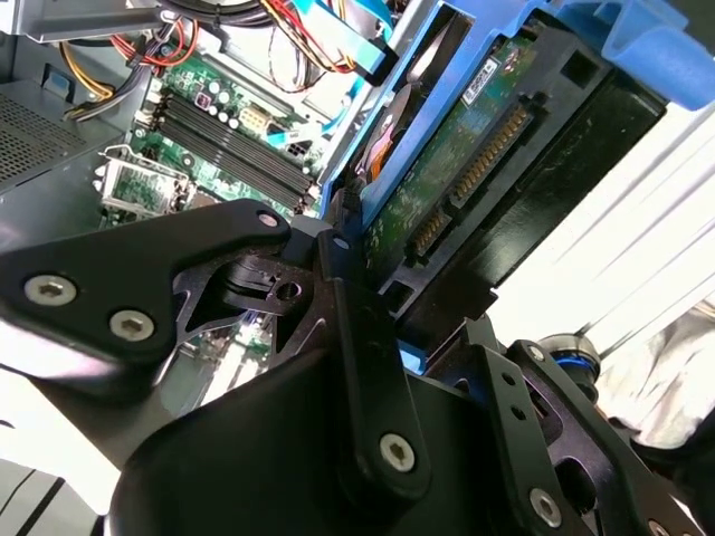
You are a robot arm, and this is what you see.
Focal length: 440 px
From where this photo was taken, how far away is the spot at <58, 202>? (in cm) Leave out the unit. 33.0
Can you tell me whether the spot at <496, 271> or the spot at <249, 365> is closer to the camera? spot at <496, 271>
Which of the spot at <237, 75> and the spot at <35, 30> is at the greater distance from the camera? spot at <237, 75>
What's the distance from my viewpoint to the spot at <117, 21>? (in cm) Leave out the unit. 25.9
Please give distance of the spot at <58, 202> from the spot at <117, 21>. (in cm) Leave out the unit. 14.7
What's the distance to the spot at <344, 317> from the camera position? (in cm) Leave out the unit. 8.6
